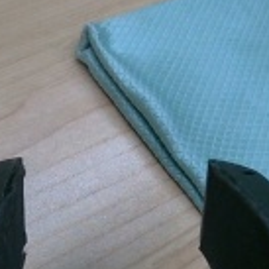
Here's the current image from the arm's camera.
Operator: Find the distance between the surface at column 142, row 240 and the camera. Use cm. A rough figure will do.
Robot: About 13 centimetres.
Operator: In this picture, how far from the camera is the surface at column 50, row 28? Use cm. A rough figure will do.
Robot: About 18 centimetres.
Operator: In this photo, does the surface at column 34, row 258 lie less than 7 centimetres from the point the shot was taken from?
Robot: No.
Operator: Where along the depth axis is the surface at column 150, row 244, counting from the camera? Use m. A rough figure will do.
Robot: About 0.13 metres.
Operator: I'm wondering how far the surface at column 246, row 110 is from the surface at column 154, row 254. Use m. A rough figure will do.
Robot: About 0.07 metres.
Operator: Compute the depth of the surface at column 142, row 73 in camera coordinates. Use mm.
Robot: About 164 millimetres.
